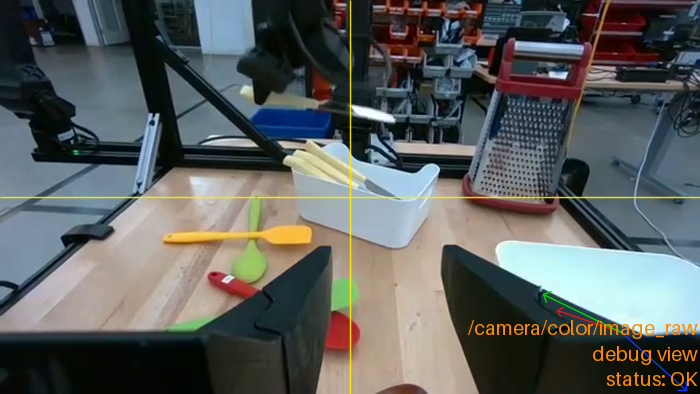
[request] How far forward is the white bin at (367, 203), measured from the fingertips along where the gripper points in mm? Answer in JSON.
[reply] {"answer_mm": 344}
